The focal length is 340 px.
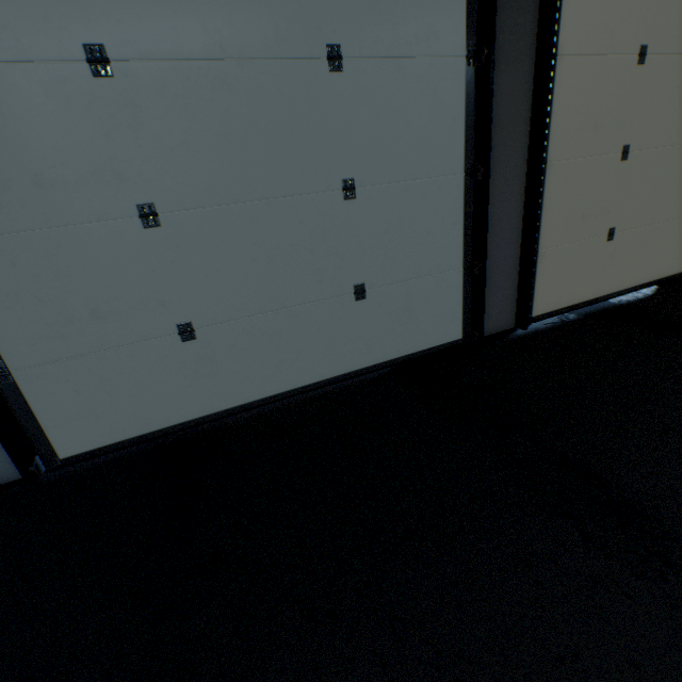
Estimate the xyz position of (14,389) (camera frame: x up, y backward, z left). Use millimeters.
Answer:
(-204, -1432, 1371)

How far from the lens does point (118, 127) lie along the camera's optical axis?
128 centimetres

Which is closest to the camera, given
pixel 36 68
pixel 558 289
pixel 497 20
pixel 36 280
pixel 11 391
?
pixel 36 68

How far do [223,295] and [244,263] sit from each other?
182 mm

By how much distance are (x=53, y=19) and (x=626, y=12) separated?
9.10ft

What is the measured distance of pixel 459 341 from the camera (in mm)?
2248

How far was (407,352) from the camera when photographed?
2119mm

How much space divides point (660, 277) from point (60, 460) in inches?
168

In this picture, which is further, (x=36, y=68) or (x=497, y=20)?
(x=497, y=20)

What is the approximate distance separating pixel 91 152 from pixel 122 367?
34.3 inches

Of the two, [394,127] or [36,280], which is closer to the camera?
[36,280]

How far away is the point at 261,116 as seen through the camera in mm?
1438

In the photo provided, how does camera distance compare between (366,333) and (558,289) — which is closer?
(366,333)

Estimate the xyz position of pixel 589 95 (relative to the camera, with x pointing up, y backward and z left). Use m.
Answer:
(1.44, -2.00, -1.46)

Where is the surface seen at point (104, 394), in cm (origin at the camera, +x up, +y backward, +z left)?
(-25, -157, 108)

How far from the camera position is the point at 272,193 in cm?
155

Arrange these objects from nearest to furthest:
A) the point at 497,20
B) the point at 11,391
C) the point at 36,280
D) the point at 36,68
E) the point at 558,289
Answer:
the point at 36,68, the point at 36,280, the point at 11,391, the point at 497,20, the point at 558,289

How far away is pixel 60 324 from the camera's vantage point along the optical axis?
1.42 meters

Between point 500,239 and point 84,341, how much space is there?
2290 millimetres

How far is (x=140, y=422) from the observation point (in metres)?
1.66

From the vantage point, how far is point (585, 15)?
182 cm

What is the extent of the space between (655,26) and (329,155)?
2.19 meters

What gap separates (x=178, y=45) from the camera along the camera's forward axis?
1270 millimetres
